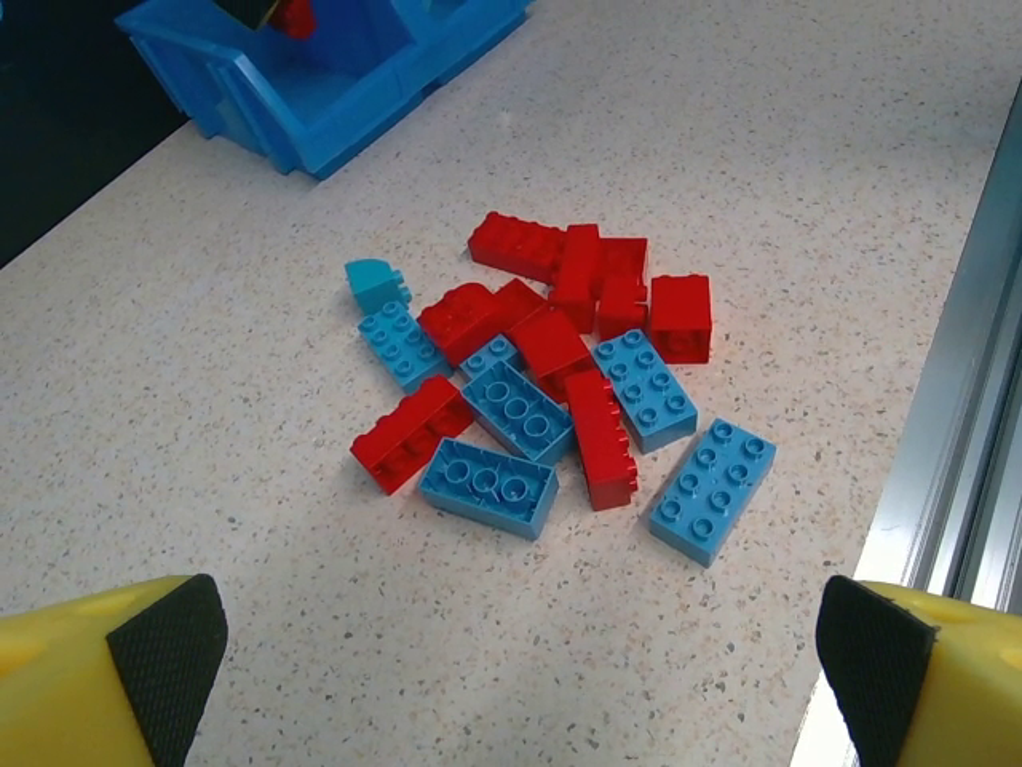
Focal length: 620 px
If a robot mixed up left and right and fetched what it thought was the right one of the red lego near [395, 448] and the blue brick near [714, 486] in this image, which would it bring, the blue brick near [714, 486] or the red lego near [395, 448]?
the red lego
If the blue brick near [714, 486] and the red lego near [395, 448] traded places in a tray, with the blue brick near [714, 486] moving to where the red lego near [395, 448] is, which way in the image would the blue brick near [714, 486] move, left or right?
left
